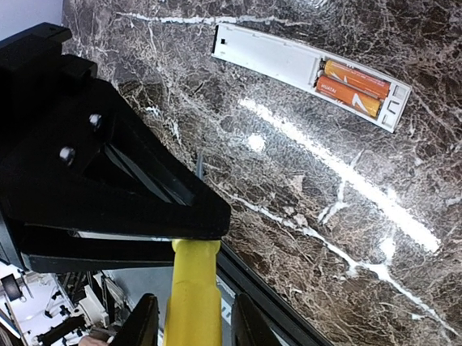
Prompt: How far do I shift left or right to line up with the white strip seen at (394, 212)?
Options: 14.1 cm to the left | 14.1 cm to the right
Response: 14.1 cm to the right

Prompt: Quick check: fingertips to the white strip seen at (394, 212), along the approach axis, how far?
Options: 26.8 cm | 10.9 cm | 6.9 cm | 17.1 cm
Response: 6.9 cm

